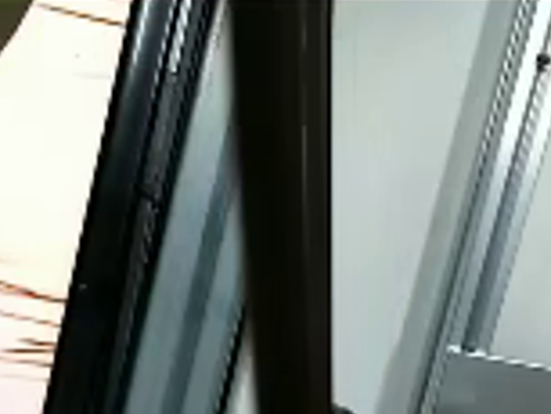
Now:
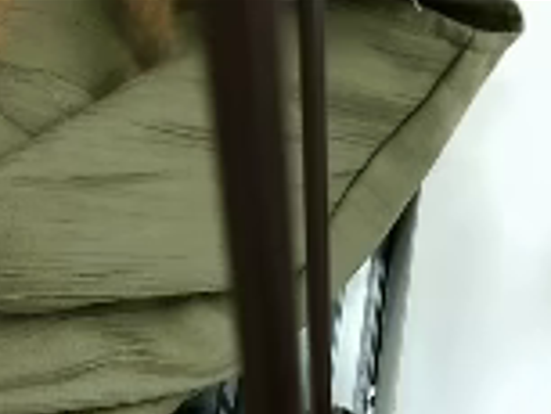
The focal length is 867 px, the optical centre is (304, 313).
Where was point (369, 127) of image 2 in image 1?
out of view
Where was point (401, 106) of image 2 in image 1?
out of view
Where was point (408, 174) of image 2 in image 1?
out of view
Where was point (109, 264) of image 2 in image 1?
out of view
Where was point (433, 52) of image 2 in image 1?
out of view
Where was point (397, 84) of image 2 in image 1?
out of view
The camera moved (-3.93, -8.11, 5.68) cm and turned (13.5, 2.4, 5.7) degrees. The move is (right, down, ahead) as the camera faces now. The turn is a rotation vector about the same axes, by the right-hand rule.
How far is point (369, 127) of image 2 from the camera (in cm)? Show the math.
Match in image 1: out of view, so can't triangulate
Depth by eye ≈ 28.0 cm
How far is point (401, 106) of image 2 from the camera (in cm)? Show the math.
Match in image 1: out of view, so can't triangulate
Depth by eye ≈ 28.2 cm
